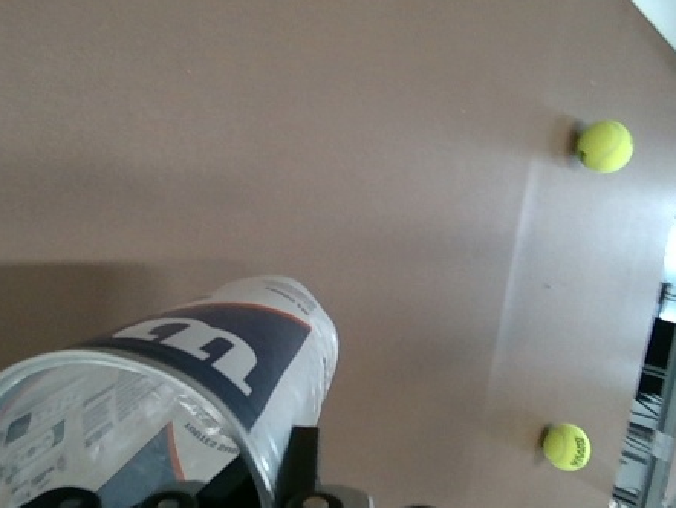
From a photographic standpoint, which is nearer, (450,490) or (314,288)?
(314,288)

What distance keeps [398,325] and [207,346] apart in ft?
1.432

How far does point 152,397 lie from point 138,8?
0.725ft

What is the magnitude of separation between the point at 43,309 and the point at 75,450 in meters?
0.165

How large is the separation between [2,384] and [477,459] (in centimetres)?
72.6

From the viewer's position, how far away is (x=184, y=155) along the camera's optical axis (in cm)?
35.3

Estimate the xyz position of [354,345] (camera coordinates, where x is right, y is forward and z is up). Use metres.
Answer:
(0.014, 0.518, -0.080)

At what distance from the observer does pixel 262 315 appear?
0.178 m

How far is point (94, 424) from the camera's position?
171 mm

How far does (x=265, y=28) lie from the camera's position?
38.1 cm

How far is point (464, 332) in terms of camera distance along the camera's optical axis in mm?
671

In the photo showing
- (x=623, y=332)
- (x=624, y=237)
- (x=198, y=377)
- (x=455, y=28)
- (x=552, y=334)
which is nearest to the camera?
(x=198, y=377)

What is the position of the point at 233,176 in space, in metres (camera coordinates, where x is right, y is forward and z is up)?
(-0.068, 0.384, 0.050)

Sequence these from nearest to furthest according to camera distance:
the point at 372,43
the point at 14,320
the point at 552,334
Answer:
the point at 14,320
the point at 372,43
the point at 552,334

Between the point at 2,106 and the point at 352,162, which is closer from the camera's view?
the point at 2,106

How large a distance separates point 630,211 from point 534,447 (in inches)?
17.81

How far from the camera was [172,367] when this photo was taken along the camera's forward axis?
0.407 feet

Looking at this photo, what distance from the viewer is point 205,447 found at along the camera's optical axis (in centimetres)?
19.2

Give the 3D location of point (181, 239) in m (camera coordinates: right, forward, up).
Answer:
(-0.097, 0.362, 0.009)

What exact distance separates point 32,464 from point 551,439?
90.0 centimetres

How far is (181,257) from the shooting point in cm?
36.5

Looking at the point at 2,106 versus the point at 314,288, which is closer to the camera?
the point at 2,106

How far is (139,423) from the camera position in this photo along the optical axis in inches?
7.23
